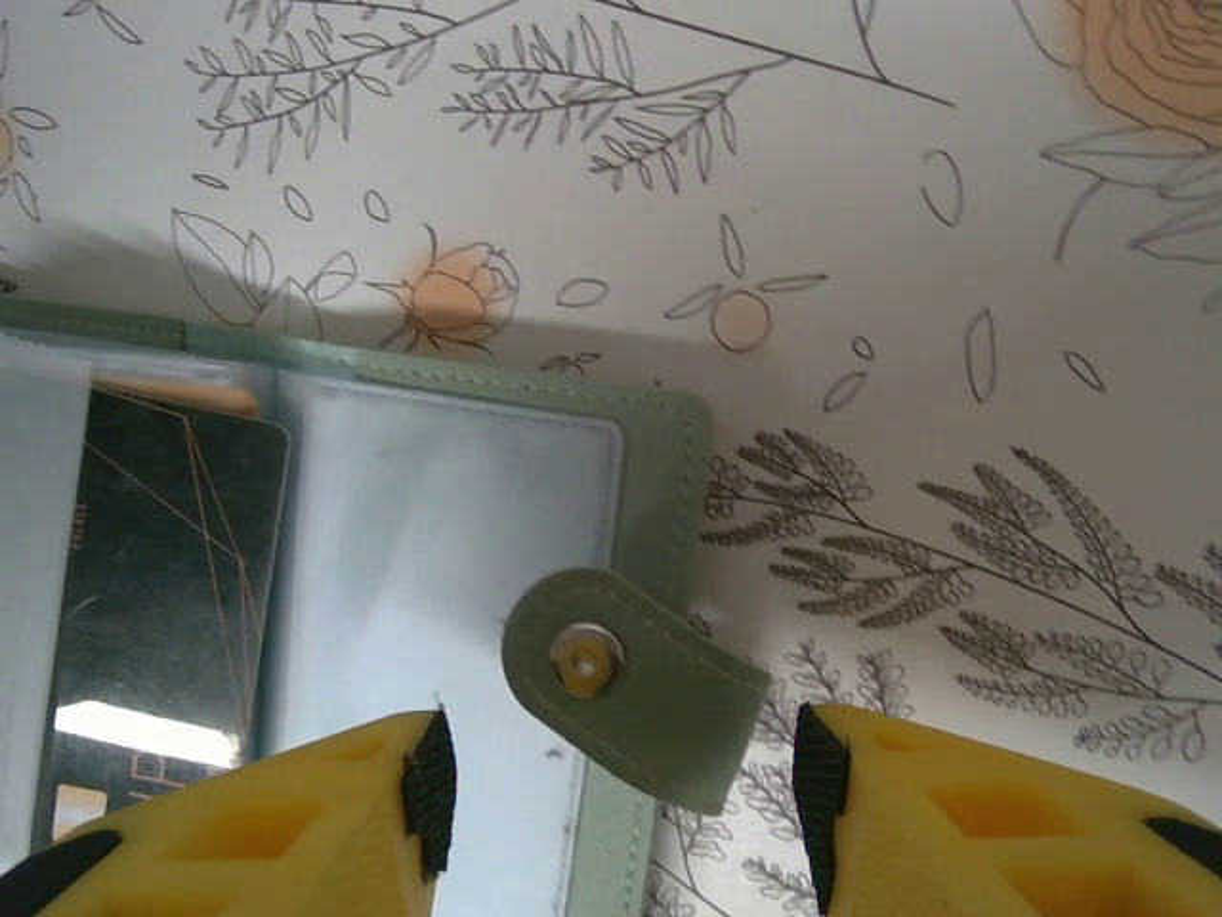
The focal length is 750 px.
Query: The metal snap width in centimeters?
Result: 1.0
Query: What's the 3D distance the card holder at (451, 486) to the metal snap at (587, 654) in centimeters?
Result: 3.7
Query: Where along the depth axis is the card holder at (451, 486), counting from the camera in centimeters?
Result: 12.2
Query: Could you estimate how far the metal snap is from the camera in centimeters?
Result: 10.3
